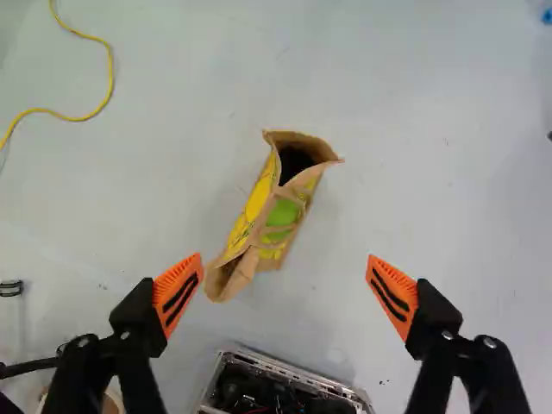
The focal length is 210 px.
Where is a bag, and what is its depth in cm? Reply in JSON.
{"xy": [265, 228], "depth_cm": 56.4}
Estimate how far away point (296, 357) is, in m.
0.793
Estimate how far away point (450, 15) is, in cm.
79.6
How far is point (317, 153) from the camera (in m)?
0.526
